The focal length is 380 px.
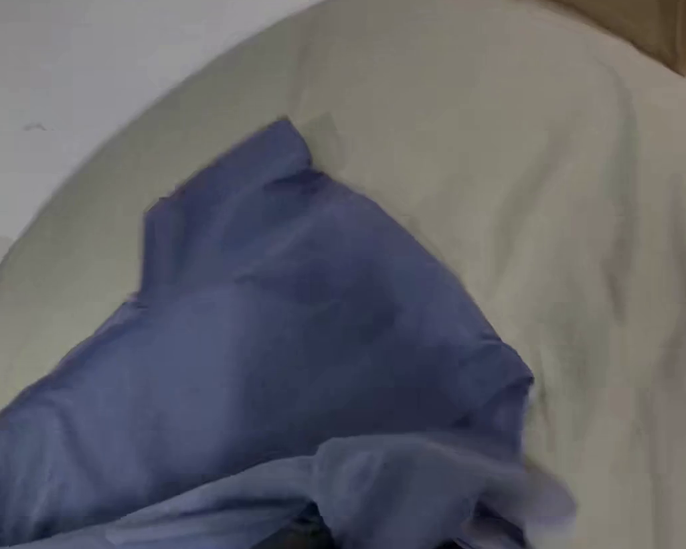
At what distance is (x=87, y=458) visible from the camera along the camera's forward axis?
0.236m

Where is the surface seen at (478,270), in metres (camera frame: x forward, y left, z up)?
(0.195, -0.072, 0.004)

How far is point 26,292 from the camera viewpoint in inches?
21.00

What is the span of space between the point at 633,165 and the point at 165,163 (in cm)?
49.7

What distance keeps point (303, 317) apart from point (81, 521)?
0.255 m

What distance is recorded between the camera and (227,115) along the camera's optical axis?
0.451 m

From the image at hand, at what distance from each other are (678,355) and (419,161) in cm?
20.0

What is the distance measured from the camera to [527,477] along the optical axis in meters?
0.132

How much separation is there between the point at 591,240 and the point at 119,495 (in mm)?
348

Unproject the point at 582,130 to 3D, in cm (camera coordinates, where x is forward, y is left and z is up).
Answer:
(22.2, -16.3, 10.8)

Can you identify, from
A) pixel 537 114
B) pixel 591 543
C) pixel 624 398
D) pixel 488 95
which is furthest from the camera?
pixel 488 95

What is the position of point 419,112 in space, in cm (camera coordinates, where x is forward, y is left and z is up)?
(29.3, -6.0, 13.4)

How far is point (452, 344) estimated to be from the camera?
0.580 ft

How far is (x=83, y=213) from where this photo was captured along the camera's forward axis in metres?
0.546

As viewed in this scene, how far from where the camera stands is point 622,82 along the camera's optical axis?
23.5cm

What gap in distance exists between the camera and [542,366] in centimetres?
15.5

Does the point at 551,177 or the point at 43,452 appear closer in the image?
the point at 551,177

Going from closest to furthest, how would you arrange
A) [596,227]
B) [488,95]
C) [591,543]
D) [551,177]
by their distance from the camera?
[591,543]
[596,227]
[551,177]
[488,95]

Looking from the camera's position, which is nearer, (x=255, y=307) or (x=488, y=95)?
(x=255, y=307)

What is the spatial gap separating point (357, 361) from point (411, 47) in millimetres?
349

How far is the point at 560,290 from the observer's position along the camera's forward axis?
0.562 feet

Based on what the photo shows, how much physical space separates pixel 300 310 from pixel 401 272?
0.061 m

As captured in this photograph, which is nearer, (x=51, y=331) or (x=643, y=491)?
(x=643, y=491)
